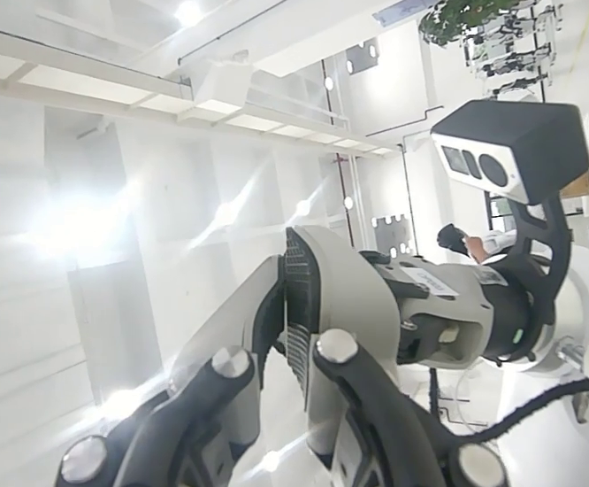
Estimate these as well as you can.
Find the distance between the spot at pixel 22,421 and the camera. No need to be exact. 3.9 meters
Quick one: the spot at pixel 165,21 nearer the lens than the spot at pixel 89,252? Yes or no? No
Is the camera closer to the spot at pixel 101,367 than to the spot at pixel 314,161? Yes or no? Yes
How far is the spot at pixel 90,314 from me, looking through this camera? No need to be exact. 4.5 meters
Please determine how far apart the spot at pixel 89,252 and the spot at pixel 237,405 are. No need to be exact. 5.2 meters
